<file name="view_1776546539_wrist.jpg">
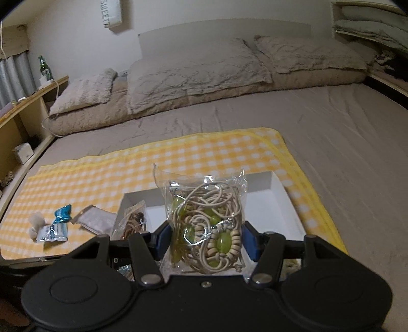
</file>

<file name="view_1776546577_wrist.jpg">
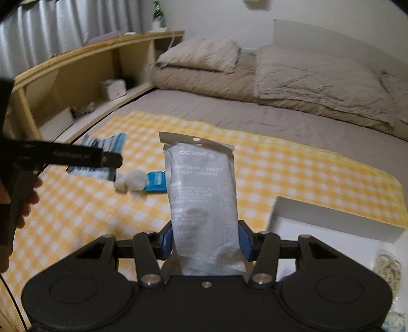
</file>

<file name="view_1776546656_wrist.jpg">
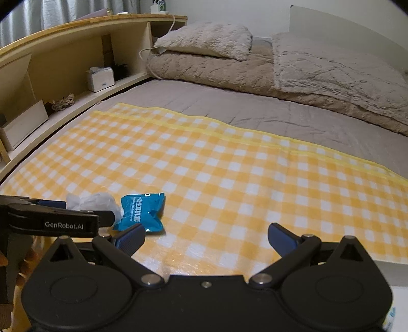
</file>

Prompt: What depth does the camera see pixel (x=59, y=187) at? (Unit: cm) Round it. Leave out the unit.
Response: 26

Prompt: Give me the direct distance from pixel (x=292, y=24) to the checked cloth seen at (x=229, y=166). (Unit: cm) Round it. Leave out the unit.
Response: 89

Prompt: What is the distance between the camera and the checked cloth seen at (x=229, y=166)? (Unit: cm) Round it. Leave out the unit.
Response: 31

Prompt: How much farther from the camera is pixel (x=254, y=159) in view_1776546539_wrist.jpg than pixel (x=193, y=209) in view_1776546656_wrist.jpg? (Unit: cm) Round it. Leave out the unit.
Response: 23

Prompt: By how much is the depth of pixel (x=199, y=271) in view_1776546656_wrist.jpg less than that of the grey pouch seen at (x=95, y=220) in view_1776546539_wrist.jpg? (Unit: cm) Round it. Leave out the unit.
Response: 18

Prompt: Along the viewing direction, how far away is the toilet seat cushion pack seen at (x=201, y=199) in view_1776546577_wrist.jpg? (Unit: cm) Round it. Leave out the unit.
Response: 12

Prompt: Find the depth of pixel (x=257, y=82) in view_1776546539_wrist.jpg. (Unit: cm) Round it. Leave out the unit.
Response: 79

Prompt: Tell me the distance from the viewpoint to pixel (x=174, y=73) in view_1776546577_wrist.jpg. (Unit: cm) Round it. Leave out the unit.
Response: 81

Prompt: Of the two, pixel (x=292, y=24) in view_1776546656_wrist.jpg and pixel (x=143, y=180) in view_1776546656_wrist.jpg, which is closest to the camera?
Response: pixel (x=143, y=180) in view_1776546656_wrist.jpg

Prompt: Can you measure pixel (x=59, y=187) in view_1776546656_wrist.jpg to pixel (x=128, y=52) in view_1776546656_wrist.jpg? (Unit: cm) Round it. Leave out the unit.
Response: 74

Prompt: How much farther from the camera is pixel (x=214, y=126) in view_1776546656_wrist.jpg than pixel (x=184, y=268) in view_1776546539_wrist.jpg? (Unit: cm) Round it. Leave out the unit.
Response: 28

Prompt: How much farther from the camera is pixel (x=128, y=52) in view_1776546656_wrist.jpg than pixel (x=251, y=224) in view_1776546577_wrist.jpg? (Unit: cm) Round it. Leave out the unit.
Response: 36

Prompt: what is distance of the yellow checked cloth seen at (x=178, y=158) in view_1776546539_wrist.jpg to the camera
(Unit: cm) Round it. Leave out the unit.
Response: 52

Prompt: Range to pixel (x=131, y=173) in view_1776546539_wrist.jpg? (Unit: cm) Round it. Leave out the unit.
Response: 51

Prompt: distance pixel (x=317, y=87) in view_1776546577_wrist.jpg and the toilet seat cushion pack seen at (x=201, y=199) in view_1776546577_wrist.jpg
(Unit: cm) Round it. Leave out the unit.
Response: 80

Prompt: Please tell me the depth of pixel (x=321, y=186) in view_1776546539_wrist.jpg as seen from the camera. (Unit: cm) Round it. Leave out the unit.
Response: 37

